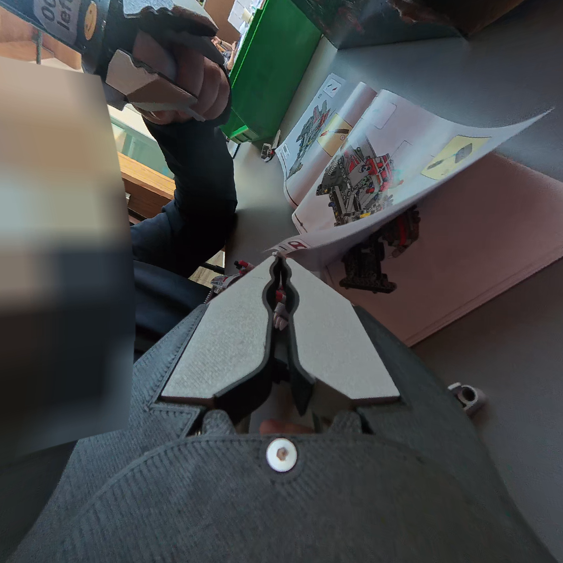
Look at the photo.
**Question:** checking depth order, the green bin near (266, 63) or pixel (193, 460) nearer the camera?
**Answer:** I'd say pixel (193, 460).

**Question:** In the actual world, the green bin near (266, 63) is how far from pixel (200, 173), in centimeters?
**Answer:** They're about 23.4 cm apart.

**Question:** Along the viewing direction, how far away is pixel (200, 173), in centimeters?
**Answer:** 37.5 cm from the camera.

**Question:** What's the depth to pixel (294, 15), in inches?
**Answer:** It's 16.3 in away.

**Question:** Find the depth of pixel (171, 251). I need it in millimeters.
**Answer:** Close to 467 mm.

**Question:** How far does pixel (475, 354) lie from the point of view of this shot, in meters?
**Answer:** 0.112 m from the camera.

